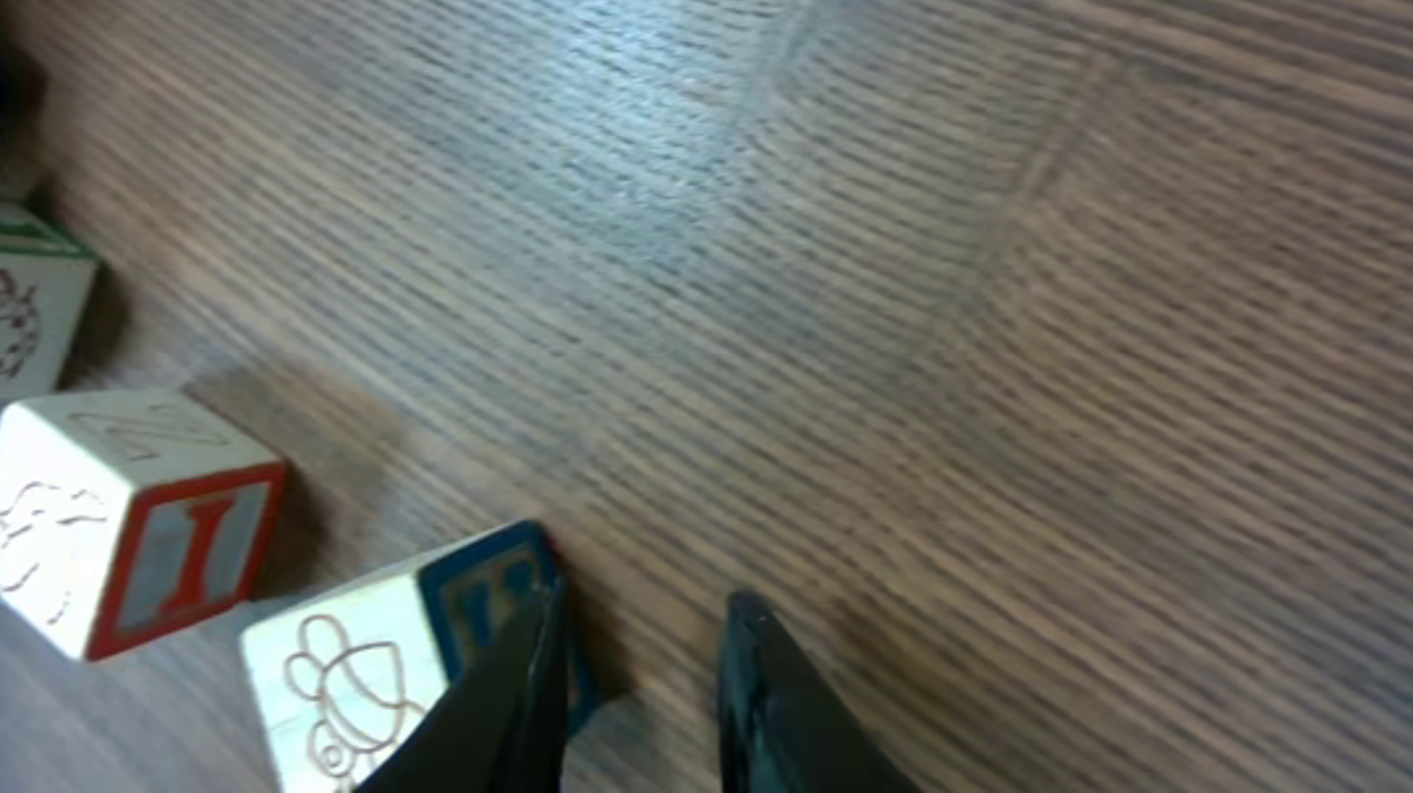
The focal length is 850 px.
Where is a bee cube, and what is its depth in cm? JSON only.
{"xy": [357, 658], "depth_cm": 10.4}
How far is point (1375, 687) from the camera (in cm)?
8.9
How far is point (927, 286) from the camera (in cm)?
10.6
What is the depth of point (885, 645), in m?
0.108
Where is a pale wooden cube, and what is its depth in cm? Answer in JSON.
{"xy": [132, 488], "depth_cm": 11.9}
